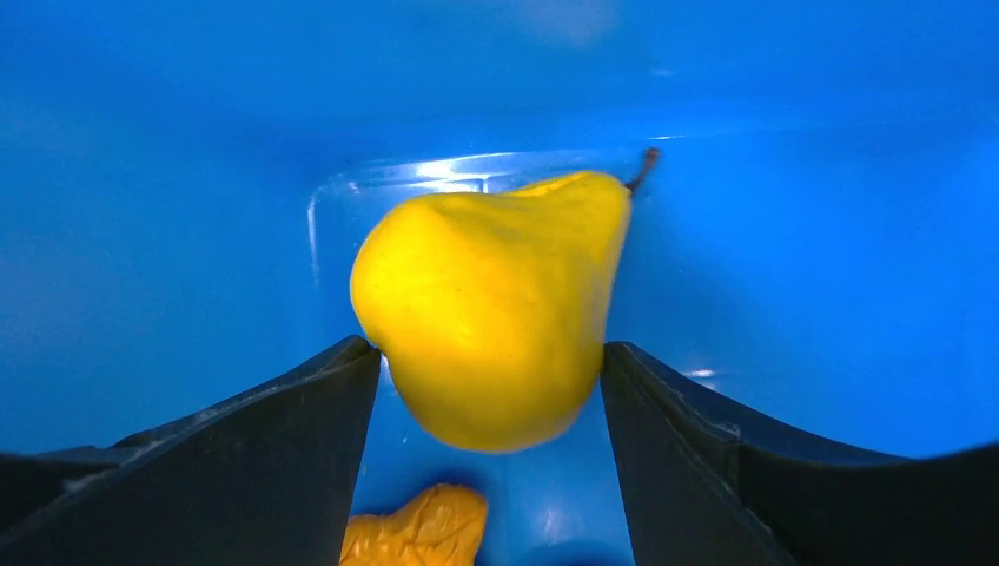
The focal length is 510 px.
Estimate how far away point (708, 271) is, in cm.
17.3
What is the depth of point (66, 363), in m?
0.103
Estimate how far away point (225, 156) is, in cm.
13.8
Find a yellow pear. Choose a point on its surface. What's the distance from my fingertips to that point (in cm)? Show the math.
Where the fingertips would meet: pixel (487, 343), depth ≈ 14.9 cm
Yellow pear: pixel (495, 296), depth ≈ 11.2 cm
Ahead = object depth - fingertip depth = 11.2 - 14.9 = -3.7 cm
Right of the fingertips ≈ 0.2 cm
Down from the fingertips ≈ -1.5 cm
Straight-line distance = sqrt(ahead^2 + right^2 + down^2) = sqrt((-3.7)^2 + 0.2^2 + (-1.5)^2) = 4.0 cm
